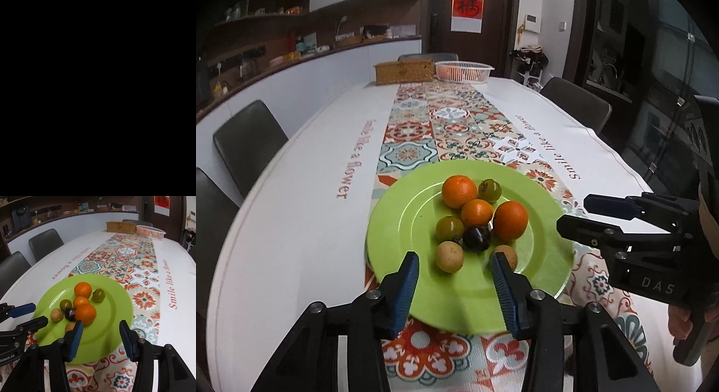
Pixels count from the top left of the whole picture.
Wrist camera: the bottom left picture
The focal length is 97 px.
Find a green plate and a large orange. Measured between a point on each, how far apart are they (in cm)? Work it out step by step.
Green plate: pixel (112, 313), depth ≈ 18.9 cm
Large orange: pixel (85, 314), depth ≈ 15.8 cm
Difference across the image ≈ 4.8 cm
Depth difference = 18.9 - 15.8 = 3.1 cm
Distance = √(difference across the image² + depth difference²) = √(4.8² + 3.1²) = 5.7 cm
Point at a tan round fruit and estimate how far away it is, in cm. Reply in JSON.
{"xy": [56, 315], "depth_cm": 17.7}
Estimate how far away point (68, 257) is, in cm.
40.9
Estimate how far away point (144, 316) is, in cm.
18.7
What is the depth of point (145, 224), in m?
0.762
